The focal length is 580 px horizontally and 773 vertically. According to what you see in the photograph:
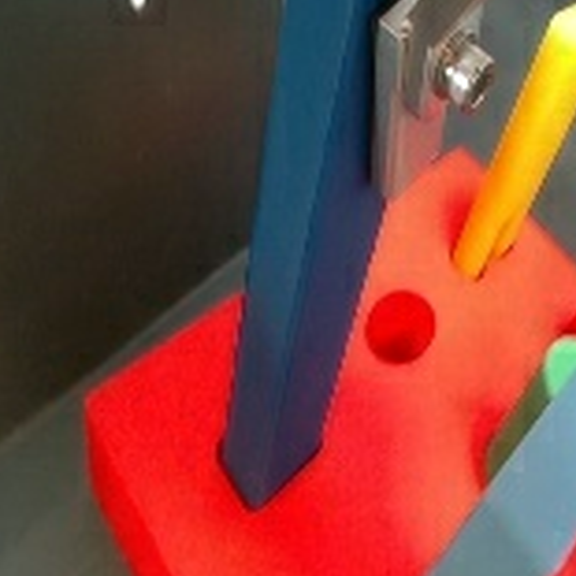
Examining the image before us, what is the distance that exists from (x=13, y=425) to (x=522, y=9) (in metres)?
0.340

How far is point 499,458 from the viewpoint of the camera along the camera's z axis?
21.3cm

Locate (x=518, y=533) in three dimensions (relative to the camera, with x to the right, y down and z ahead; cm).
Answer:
(4.0, 3.2, 10.0)

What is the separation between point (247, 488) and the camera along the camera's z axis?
0.653 feet

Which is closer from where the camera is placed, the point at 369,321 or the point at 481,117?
the point at 369,321

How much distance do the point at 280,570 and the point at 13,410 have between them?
126 mm

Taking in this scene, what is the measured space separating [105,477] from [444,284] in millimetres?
159

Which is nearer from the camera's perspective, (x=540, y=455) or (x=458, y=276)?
(x=540, y=455)

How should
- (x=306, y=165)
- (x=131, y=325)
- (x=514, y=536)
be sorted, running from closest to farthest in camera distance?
(x=514, y=536), (x=306, y=165), (x=131, y=325)

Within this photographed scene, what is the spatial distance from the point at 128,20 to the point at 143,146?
0.041 meters

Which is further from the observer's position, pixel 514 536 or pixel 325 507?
pixel 325 507

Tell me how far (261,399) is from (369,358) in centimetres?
7.4

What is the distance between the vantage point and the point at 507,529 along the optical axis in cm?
10.1

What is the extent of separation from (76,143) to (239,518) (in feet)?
0.405

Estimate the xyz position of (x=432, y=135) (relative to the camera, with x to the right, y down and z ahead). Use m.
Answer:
(0.037, -0.029, 0.142)

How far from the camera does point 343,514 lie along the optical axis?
20.7 cm

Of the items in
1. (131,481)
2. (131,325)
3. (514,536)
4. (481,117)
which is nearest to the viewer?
(514,536)

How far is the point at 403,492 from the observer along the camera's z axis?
0.214 m

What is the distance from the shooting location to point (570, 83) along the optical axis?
0.214 m

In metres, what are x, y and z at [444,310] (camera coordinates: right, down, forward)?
(0.072, 0.008, 0.264)

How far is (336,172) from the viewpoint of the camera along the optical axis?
0.138 metres

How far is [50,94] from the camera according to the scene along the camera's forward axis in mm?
214

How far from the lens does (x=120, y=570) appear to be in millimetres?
232
